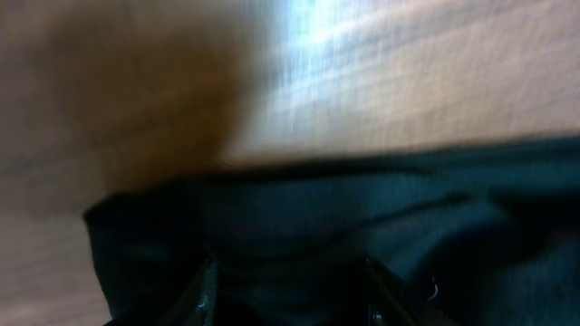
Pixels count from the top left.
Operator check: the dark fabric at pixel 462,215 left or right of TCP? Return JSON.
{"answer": "right"}
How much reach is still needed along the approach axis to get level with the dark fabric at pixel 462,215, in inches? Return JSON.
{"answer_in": 1.1}
